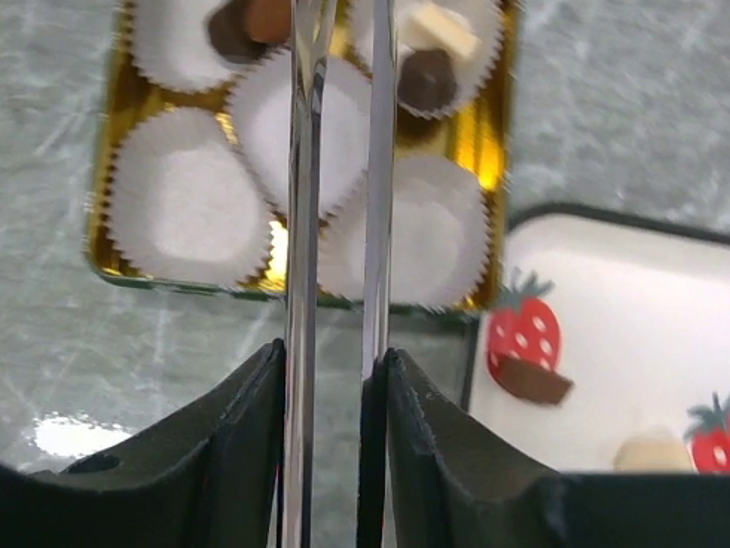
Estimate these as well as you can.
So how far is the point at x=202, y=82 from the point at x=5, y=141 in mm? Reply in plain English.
approx 98 mm
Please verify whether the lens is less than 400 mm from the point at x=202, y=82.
yes
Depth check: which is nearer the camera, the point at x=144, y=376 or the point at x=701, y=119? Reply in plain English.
the point at x=144, y=376
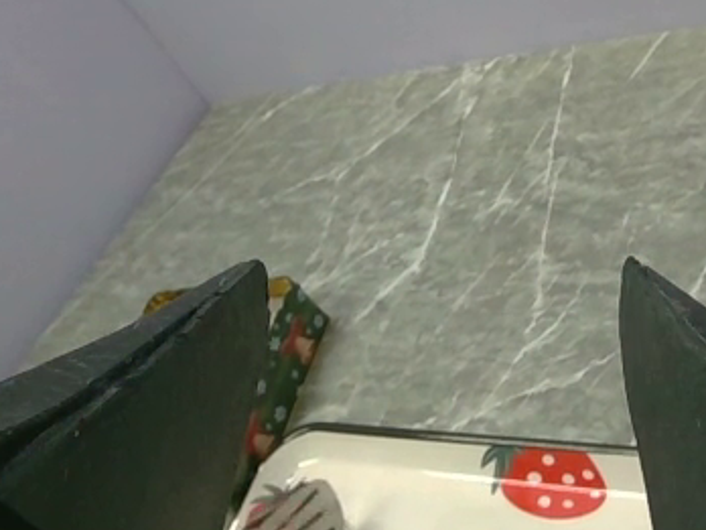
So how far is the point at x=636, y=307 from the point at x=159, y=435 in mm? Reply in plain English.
approx 75 mm
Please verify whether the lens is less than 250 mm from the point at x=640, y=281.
yes
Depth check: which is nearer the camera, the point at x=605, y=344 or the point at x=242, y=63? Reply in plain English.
the point at x=605, y=344
